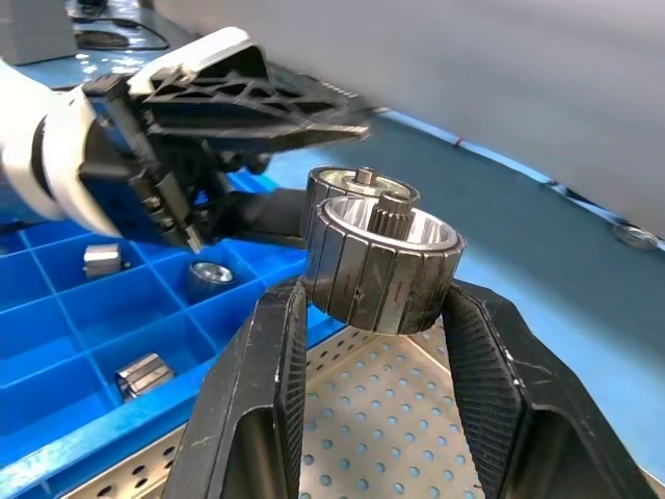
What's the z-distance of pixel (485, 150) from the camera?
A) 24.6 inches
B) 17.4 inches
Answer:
A) 24.6 inches
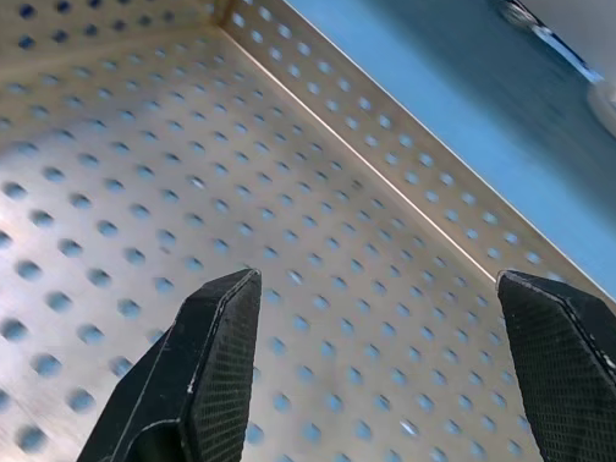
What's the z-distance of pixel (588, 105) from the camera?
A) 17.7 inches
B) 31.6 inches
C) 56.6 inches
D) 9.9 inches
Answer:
A) 17.7 inches
